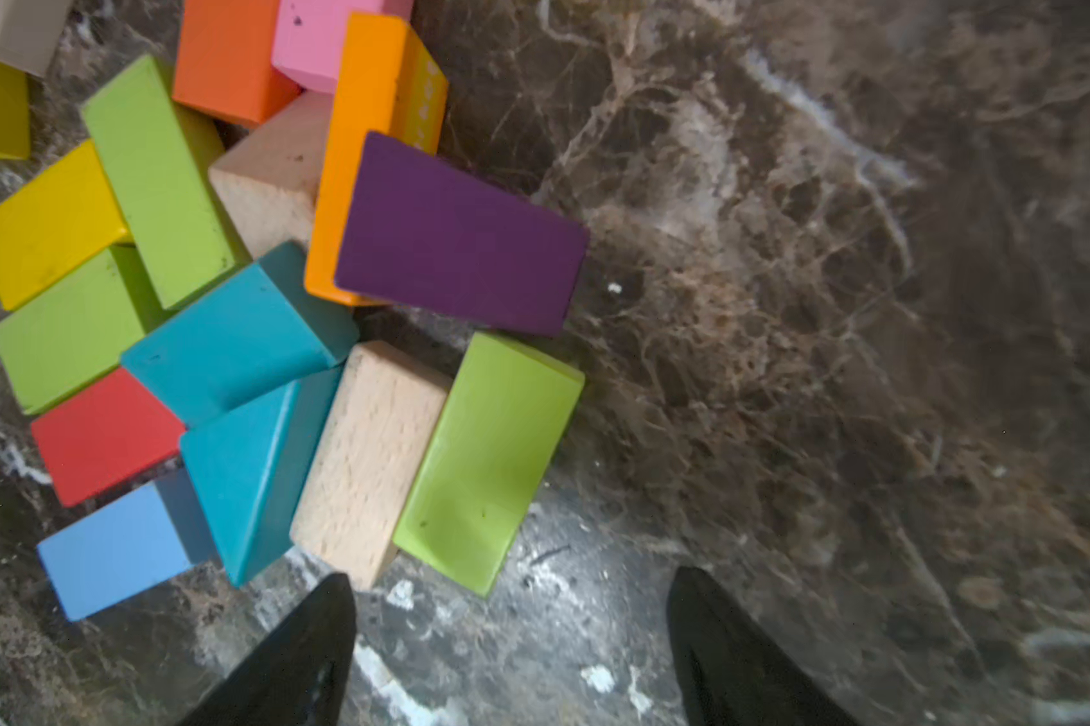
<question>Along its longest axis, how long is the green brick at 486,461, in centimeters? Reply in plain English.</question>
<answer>Looks like 6.2 cm.</answer>
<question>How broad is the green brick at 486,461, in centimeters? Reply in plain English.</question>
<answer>3.0 cm, roughly.</answer>
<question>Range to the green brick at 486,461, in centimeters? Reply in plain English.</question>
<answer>11.2 cm, roughly.</answer>
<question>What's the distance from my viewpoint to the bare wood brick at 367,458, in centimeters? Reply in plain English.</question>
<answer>The bare wood brick at 367,458 sits about 12.0 cm away.</answer>
